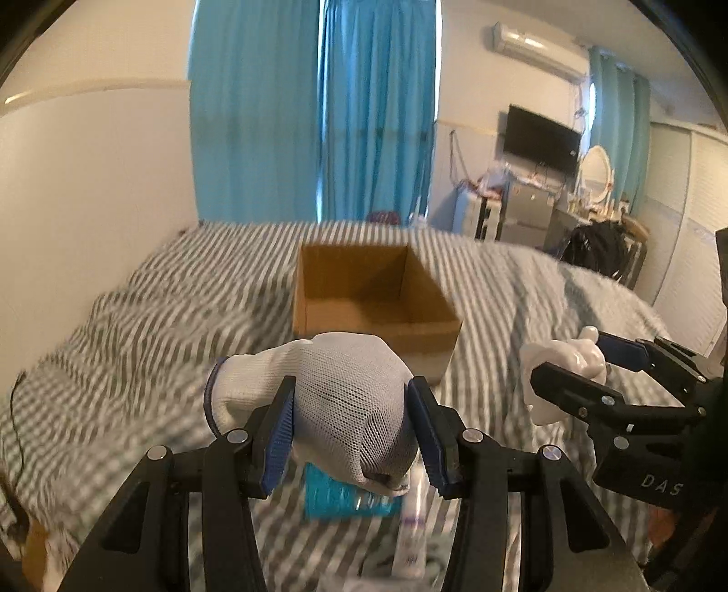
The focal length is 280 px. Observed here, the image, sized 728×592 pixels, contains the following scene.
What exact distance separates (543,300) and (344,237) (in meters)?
0.480

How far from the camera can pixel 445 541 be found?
179mm

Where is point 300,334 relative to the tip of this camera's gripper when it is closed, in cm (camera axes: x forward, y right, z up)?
(14.5, -5.2, 1.2)

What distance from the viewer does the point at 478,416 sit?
31.1 cm

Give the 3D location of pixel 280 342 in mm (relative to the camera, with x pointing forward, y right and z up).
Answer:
(385, -104, -43)

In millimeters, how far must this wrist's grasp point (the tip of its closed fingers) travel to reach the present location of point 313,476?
169

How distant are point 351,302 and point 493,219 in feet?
5.402

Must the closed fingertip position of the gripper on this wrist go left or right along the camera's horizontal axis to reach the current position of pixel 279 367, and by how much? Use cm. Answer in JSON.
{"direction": "left", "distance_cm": 3.5}

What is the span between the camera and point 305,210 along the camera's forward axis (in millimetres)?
1950

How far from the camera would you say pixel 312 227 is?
2.431 ft

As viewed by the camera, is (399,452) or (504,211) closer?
(399,452)

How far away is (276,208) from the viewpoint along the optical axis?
1468mm

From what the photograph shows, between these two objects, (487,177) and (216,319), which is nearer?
(216,319)

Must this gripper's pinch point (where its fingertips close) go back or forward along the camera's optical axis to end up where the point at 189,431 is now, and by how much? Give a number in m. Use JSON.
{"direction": "forward", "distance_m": 0.089}

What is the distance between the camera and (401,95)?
5.659ft

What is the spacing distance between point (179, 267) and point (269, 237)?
0.244 metres

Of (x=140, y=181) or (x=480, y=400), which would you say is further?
(x=140, y=181)

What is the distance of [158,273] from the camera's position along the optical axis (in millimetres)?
506

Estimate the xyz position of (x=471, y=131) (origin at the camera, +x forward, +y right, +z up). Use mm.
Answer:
(1720, 919, 1403)

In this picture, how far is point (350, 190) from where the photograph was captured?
2215mm

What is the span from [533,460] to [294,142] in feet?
6.179

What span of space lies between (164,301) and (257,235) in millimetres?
340

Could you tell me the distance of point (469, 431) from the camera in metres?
0.077

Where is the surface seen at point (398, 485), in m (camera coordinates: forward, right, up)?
(0.102, 0.019, -0.074)

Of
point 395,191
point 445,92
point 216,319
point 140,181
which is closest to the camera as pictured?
point 216,319

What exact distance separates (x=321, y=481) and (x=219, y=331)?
9.23 inches

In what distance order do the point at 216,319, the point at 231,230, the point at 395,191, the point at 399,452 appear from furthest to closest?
the point at 395,191 → the point at 231,230 → the point at 216,319 → the point at 399,452
